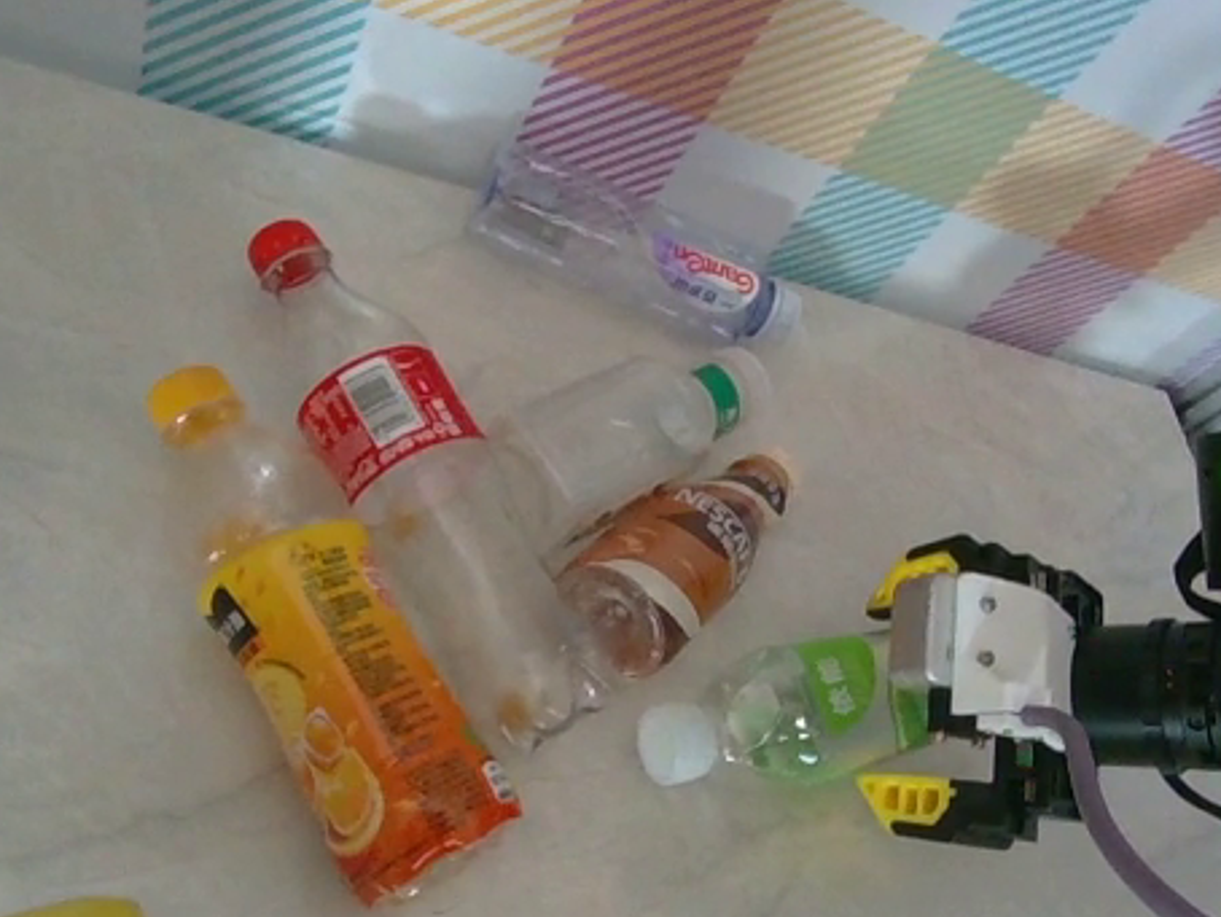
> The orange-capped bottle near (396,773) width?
0.054 m
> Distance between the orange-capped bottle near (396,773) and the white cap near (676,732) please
0.156 m
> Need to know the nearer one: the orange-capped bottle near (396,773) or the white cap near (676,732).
The orange-capped bottle
